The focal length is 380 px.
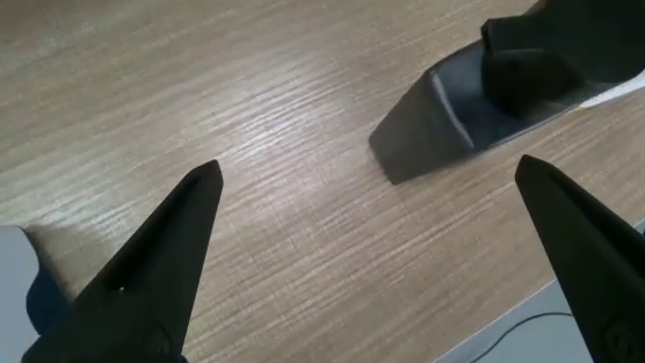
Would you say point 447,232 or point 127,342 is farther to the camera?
point 447,232

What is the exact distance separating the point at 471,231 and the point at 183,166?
0.561 feet

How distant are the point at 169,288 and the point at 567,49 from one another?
11.1 centimetres

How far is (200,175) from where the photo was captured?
0.364 ft

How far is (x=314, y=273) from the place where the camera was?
0.213 meters

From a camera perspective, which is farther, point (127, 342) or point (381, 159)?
point (381, 159)

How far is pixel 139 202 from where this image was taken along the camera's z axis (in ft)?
0.685

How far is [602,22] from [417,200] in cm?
14.0

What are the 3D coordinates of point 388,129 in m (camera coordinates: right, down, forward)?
(0.033, -0.026, 0.186)

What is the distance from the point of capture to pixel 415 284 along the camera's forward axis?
0.218 metres

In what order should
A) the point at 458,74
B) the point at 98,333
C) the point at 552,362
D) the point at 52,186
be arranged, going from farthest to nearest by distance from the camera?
the point at 552,362, the point at 52,186, the point at 458,74, the point at 98,333

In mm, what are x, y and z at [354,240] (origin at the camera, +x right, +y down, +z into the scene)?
(19, 34, 218)

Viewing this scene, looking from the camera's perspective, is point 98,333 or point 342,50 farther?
point 342,50

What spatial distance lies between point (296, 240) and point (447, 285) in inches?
3.65

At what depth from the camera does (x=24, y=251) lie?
0.195m

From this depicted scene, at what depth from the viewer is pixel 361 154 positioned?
0.734 feet

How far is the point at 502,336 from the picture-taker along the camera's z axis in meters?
0.996

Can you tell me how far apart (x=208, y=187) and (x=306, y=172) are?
110mm

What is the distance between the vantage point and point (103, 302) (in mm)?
73

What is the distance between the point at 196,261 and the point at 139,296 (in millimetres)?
28

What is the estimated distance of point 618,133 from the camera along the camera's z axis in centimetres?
24.2

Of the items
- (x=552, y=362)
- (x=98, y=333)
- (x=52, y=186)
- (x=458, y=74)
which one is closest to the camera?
(x=98, y=333)

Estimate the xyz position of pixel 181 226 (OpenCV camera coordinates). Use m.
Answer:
(-0.034, 0.011, 0.094)
